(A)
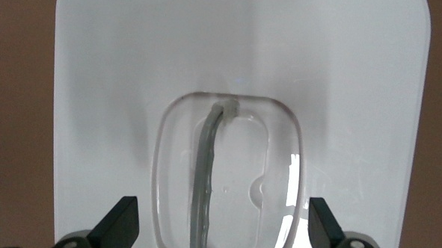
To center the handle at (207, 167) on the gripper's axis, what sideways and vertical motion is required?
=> left 0.4 inches, up 0.8 inches
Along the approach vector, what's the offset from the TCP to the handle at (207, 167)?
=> 0.8 inches
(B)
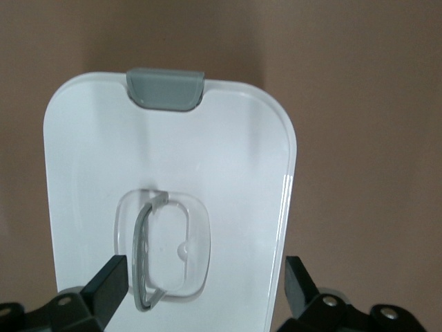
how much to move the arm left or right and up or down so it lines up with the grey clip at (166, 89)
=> left 1.4 inches, up 4.8 inches
